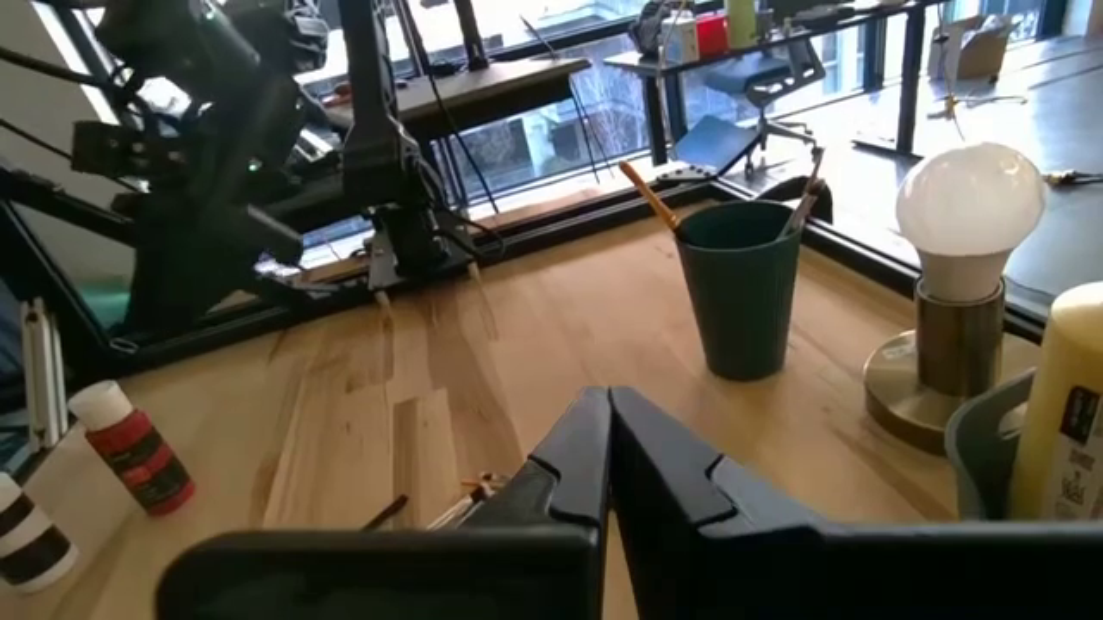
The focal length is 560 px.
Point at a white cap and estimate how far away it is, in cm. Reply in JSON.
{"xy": [100, 405], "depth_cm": 35.4}
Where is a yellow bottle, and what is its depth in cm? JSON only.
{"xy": [1059, 458], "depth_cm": 18.0}
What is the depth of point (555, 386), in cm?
42.9
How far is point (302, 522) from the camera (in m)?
0.356
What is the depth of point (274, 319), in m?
0.624
